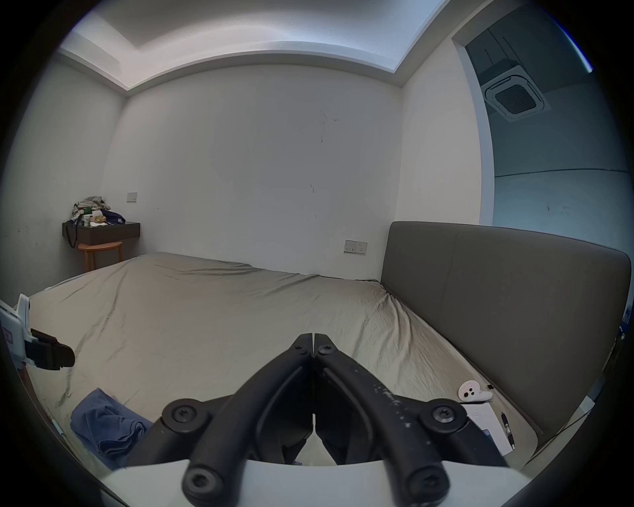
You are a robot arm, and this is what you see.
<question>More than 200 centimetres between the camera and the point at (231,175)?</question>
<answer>no</answer>
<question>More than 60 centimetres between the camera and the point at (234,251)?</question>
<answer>yes</answer>
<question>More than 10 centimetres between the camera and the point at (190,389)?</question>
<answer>yes</answer>
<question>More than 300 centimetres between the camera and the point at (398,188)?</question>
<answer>no</answer>
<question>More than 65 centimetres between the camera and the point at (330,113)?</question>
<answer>yes</answer>
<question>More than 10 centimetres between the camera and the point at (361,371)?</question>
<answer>no</answer>
